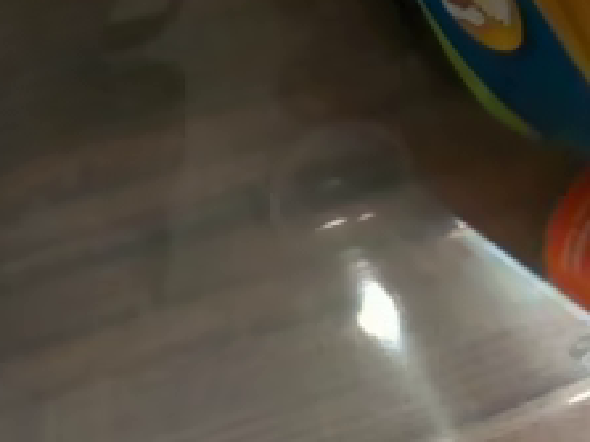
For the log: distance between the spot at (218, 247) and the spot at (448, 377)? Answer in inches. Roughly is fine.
around 2 inches
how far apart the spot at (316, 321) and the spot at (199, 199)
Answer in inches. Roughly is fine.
around 1 inch
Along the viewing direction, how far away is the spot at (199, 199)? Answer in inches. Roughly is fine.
around 5 inches
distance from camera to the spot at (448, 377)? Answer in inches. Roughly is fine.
around 6 inches
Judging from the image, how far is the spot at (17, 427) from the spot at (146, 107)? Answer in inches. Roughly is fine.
around 2 inches
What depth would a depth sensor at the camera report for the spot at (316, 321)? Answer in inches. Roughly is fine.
around 5 inches
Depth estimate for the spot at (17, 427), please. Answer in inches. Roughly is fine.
around 5 inches
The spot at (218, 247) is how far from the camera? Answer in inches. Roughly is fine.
around 5 inches
